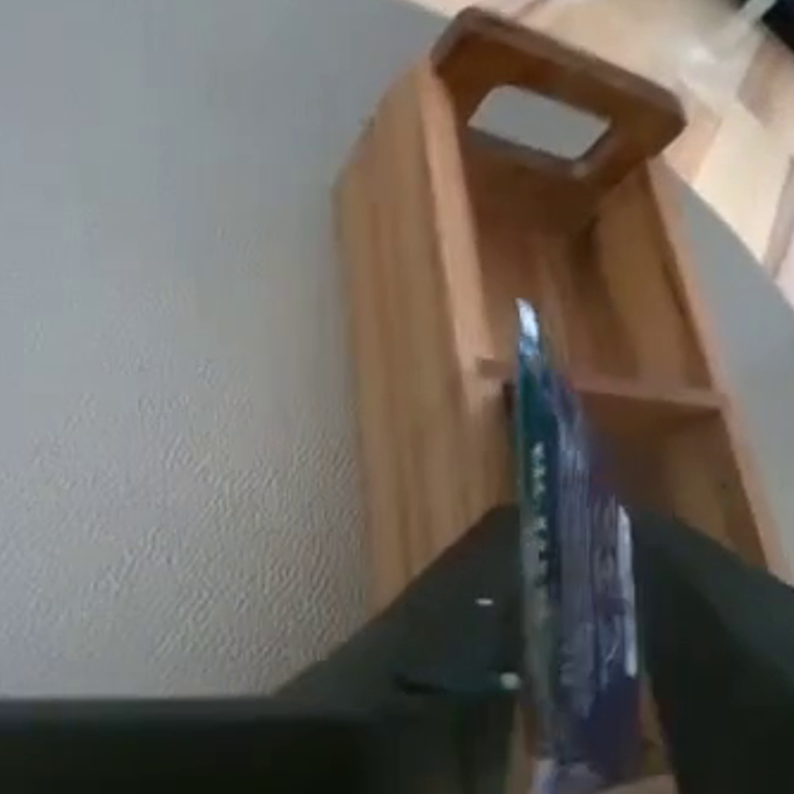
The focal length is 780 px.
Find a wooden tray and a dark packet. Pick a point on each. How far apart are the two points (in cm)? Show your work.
Wooden tray: pixel (537, 222), depth ~ 22.6 cm
Dark packet: pixel (575, 525), depth ~ 11.1 cm
Difference in the image plane ~ 7.1 cm
Depth difference = 22.6 - 11.1 = 11.5 cm
Total distance = sqrt(difference in the image plane**2 + depth difference**2) = sqrt(7.1**2 + 11.5**2) = 13.5 cm
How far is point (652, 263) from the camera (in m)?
0.206
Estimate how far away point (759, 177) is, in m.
0.356
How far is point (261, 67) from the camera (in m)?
0.215
